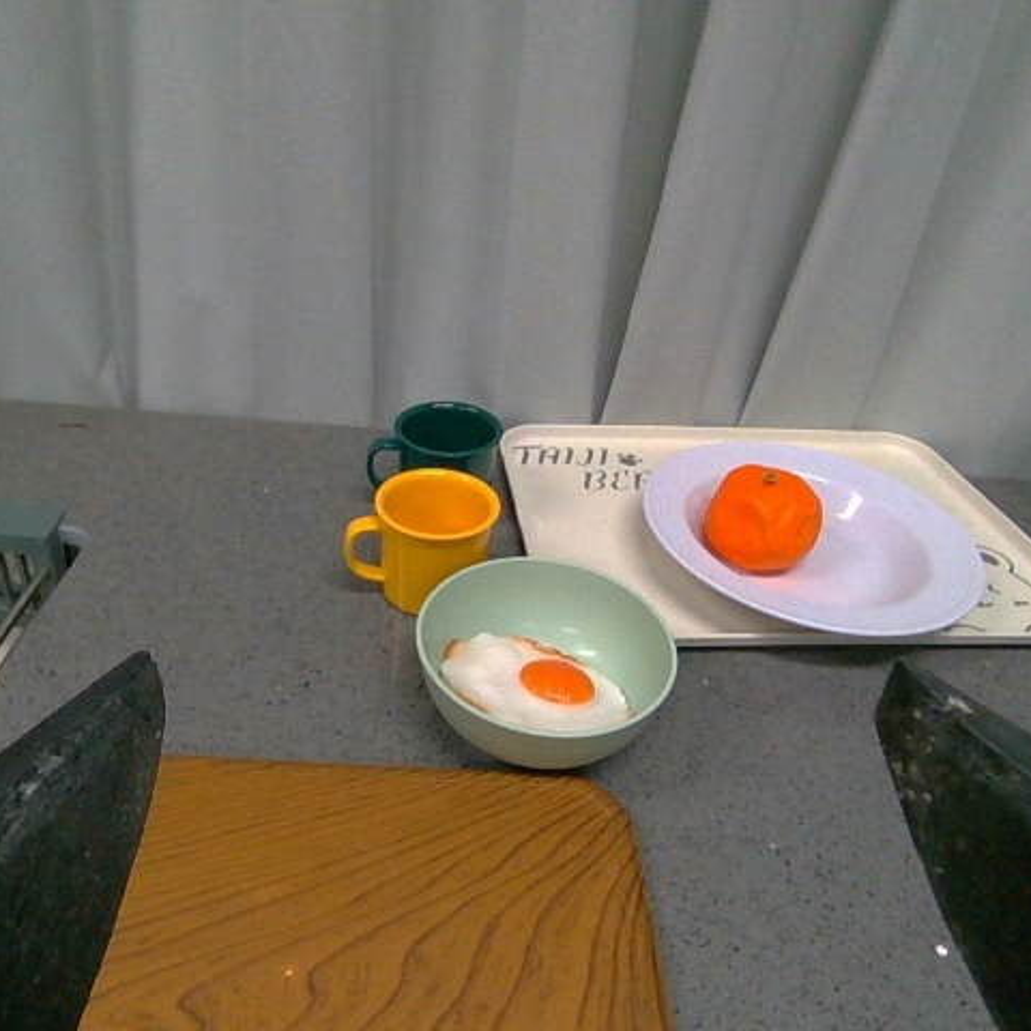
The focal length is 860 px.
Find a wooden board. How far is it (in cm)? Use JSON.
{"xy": [318, 896], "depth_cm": 36.8}
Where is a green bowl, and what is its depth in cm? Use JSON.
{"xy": [576, 611], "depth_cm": 50.4}
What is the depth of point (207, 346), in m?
0.733
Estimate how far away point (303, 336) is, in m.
0.721
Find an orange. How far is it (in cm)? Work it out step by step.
Location: (763, 525)
Endpoints: (714, 494), (814, 544)
Size in the image = sqrt((814 - 714)**2 + (544 - 494)**2) = 112 px
Real size ~ 7.3 cm
Distance = focal length * real size / size in the image = 860 * 7.3 / 112 = 56.1 cm
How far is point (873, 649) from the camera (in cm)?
54.9
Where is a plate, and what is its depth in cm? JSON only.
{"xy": [892, 570], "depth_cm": 61.4}
